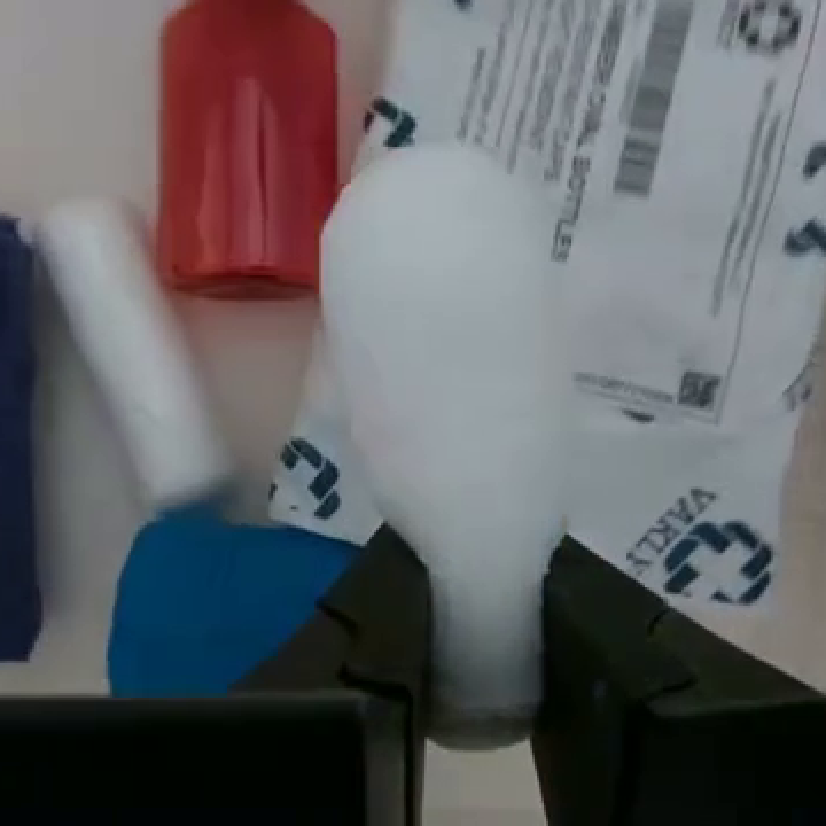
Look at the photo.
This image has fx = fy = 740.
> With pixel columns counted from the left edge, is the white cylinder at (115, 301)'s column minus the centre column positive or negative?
negative
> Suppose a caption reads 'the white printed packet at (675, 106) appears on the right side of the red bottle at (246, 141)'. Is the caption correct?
yes
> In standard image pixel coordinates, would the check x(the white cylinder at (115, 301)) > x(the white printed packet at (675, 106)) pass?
no
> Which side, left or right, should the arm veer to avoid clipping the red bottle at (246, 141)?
right
